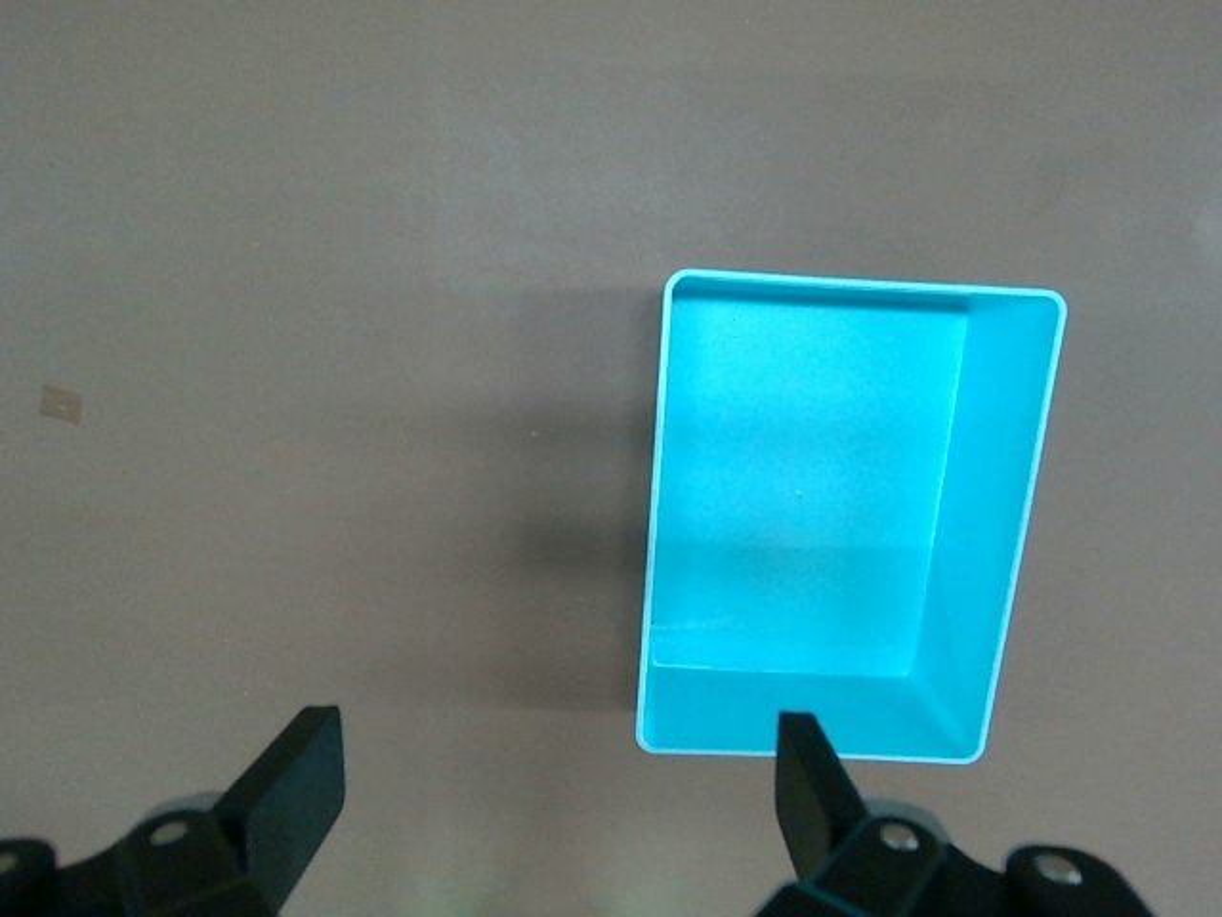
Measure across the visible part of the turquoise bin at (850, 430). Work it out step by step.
True span: about 25.3 cm
Opposite edges: (652, 508), (1024, 531)
Span in pixels = sqrt((1024 - 652)^2 + (531 - 508)^2) = 373 px
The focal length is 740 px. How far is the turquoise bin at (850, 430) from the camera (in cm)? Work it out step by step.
Depth = focal length * true span / span in pixels = 740 * 25.3 / 373 = 50.2 cm
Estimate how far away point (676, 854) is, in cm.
63.5
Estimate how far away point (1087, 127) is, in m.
0.506
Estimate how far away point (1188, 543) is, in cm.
57.6
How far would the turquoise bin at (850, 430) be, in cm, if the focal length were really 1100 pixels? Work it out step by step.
Depth = focal length * true span / span in pixels = 1100 * 25.3 / 373 = 74.6 cm
